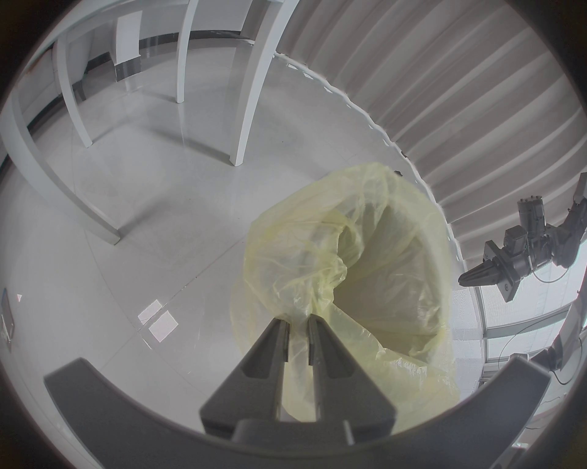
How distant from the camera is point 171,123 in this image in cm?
34.2

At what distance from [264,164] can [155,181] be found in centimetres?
28.6

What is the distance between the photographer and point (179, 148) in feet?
1.091

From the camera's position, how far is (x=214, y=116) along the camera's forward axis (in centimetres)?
41.1

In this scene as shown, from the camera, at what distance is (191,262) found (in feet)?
0.898

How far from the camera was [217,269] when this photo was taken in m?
0.291

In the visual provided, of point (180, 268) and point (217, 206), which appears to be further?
point (217, 206)

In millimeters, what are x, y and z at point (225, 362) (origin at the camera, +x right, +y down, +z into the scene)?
(-127, 240, 232)

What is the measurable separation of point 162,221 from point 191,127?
30.9 cm

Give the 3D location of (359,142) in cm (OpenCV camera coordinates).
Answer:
(35.2, -48.5, 72.3)

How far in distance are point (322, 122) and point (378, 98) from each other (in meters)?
0.677

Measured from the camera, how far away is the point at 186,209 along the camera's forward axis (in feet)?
0.985

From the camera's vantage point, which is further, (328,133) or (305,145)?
(328,133)

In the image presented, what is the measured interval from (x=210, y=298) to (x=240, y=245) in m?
0.122

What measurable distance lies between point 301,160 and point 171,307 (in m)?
0.519

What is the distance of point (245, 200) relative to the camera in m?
0.364

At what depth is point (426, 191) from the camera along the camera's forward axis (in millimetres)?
963

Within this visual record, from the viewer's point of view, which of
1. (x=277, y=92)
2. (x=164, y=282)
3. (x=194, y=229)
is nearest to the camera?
(x=164, y=282)

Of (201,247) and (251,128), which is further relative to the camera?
(251,128)

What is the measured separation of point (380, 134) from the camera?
0.943m

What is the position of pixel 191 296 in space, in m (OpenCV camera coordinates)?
(-0.190, 0.116, 0.253)

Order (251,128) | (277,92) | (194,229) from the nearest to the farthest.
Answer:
(194,229) → (251,128) → (277,92)

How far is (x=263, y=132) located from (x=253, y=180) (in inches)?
8.53
